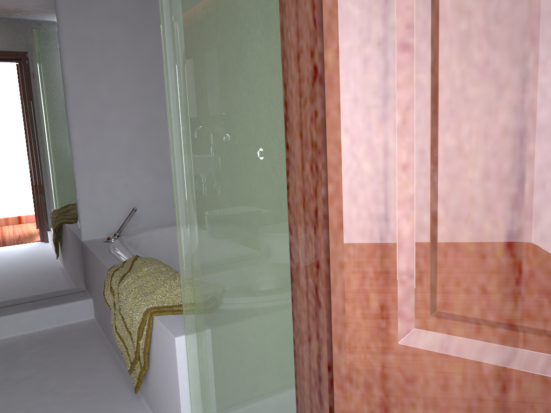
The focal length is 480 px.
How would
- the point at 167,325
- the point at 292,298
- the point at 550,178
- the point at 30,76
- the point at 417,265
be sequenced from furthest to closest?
the point at 30,76, the point at 167,325, the point at 292,298, the point at 417,265, the point at 550,178

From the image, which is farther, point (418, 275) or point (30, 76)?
point (30, 76)

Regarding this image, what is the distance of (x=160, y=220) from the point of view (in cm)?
324

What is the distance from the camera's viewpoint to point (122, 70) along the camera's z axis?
3010mm

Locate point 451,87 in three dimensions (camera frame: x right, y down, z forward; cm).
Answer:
(18, -12, 47)

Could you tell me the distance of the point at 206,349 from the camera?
1.43 metres

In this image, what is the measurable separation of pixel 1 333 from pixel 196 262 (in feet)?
6.14

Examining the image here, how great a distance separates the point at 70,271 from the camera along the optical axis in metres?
2.96

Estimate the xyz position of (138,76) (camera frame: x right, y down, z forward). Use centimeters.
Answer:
(-88, -84, 306)

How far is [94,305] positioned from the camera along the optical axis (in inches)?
113

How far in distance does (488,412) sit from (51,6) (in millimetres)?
3042

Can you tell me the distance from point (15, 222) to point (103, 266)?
29.3 inches

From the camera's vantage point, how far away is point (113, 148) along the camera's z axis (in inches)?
120

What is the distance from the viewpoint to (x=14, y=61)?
2689 millimetres

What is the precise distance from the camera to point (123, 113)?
3043 mm

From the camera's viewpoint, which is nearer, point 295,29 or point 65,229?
point 295,29

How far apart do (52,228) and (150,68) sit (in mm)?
1182

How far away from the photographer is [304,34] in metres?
0.60

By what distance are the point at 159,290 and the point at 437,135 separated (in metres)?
1.49

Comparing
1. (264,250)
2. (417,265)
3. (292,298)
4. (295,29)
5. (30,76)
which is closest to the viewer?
(417,265)

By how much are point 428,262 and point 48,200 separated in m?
2.79

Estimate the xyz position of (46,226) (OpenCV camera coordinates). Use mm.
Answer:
(-1378, 121, 2866)

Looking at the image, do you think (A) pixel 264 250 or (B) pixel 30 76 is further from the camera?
(B) pixel 30 76
